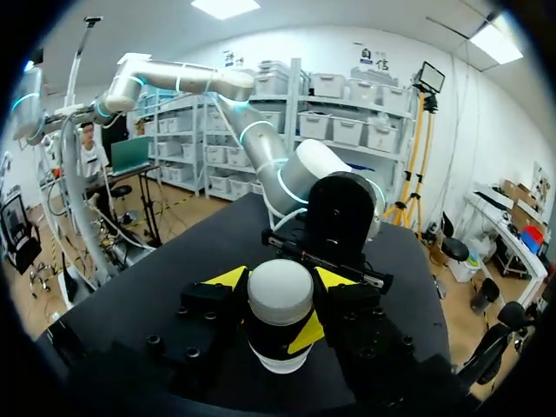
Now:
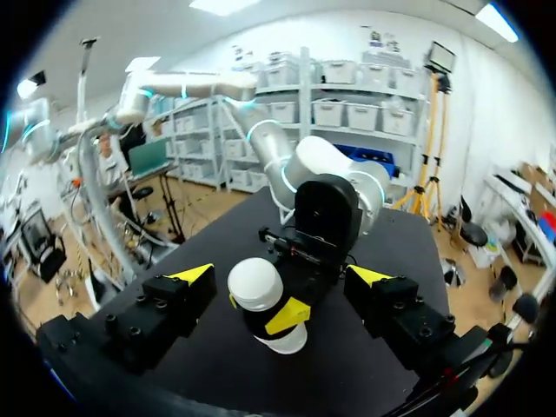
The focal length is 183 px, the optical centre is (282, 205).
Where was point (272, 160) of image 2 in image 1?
[266, 162]
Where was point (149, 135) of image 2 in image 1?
[132, 133]
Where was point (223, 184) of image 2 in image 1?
[202, 190]
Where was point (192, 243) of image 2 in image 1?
[176, 246]
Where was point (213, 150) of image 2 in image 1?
[194, 155]
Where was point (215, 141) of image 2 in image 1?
[197, 145]
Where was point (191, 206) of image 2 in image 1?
[169, 209]
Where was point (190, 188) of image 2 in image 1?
[169, 191]
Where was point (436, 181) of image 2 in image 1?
[417, 197]
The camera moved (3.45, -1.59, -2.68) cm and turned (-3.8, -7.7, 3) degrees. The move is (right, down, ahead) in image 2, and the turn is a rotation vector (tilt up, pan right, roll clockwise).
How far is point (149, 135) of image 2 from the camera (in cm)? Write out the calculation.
In image 1: (132, 133)
Lens distortion: too large to triangulate
Estimated depth ≈ 285.1 cm
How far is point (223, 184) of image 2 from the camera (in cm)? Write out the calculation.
In image 1: (202, 190)
Lens distortion: too large to triangulate
Estimated depth ≈ 260.4 cm
